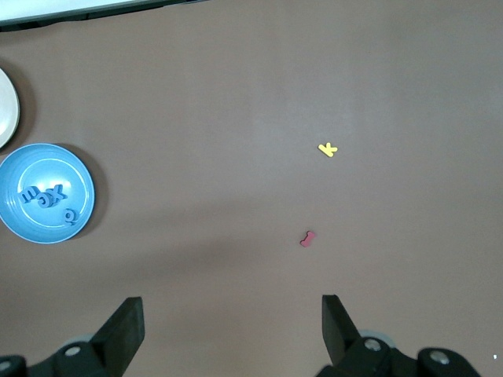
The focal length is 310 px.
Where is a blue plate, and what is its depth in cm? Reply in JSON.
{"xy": [45, 184], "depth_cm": 60.8}
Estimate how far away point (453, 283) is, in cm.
62.3
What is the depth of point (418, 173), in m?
0.60
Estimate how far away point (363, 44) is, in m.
0.58
